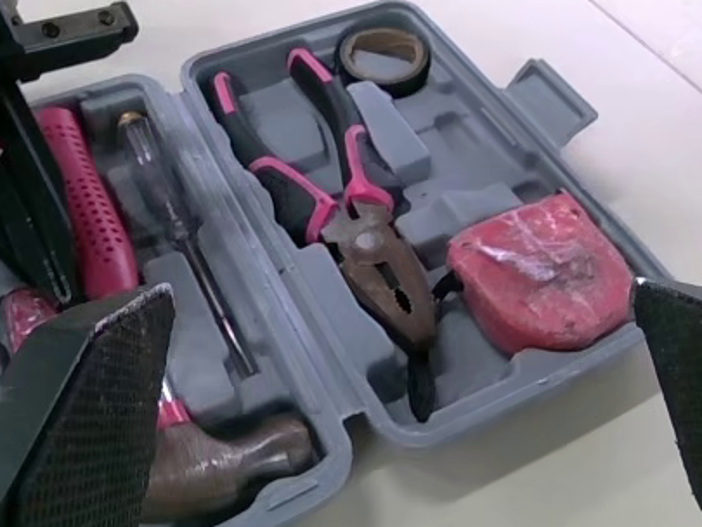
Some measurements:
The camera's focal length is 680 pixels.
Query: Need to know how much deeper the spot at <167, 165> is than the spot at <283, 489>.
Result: 8.0 cm.
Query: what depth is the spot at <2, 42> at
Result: 20.4 cm.
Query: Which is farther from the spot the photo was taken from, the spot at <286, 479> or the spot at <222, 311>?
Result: The spot at <222, 311>.
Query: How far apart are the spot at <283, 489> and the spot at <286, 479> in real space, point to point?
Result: 0.3 cm.
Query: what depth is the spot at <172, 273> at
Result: 24.0 cm.
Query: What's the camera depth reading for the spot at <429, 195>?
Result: 26.7 cm.
